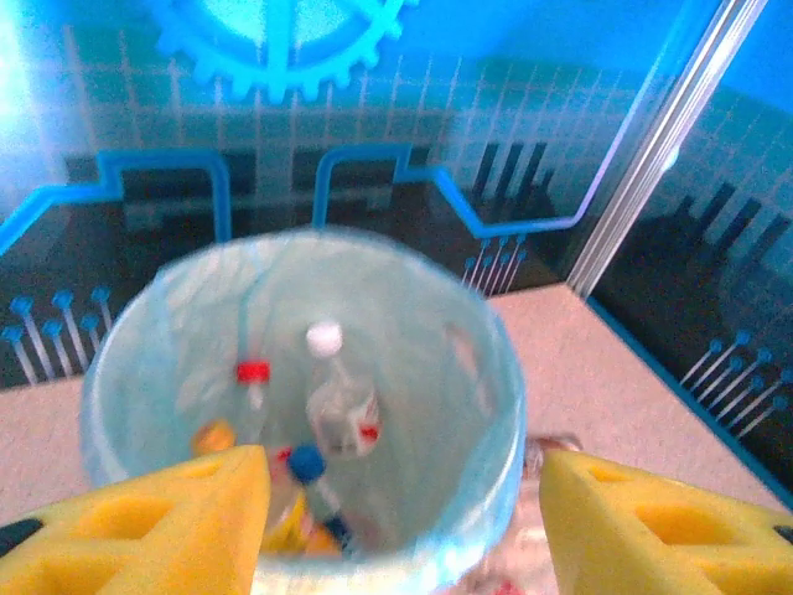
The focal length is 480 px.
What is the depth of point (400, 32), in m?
0.492
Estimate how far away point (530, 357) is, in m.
0.778
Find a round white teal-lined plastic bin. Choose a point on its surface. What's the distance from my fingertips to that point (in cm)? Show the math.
Where the fingertips would meet: at (402, 474), depth ≈ 9.3 cm
Round white teal-lined plastic bin: at (507, 399), depth ≈ 31.3 cm
Ahead = object depth - fingertip depth = 31.3 - 9.3 = 22.0 cm
Right of the fingertips ≈ 7.1 cm
Down from the fingertips ≈ 3.3 cm
Total distance = √(ahead² + right² + down²) = √(22.0² + 7.1² + 3.3²) = 23.4 cm
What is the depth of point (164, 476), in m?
0.076
